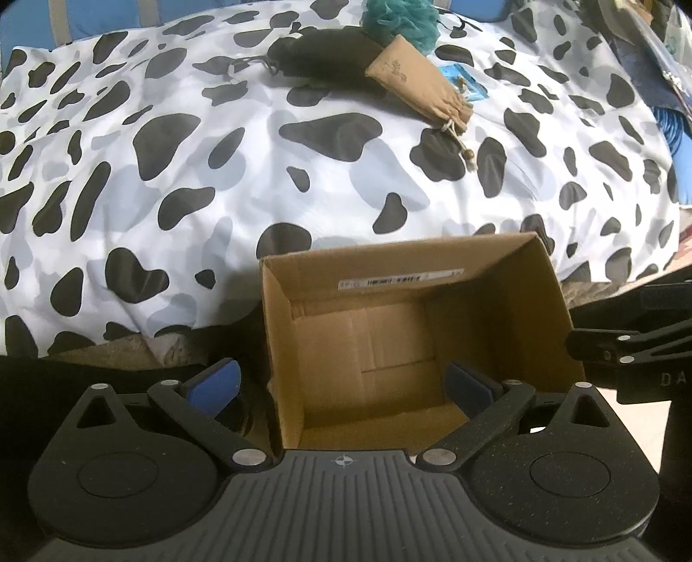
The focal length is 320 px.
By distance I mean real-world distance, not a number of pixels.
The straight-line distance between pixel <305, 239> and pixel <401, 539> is two hundred sixty-eight millimetres.
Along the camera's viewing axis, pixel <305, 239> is two hundred ninety millimetres out.
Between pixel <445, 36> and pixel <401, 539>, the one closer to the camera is pixel <401, 539>.
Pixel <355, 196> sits two hundred ninety-five millimetres from the camera.
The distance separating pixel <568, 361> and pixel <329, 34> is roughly four hundred thirty-eight millimetres.
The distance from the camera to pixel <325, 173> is two hundred ninety-three millimetres.
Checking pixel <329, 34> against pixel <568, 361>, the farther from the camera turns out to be pixel <329, 34>.
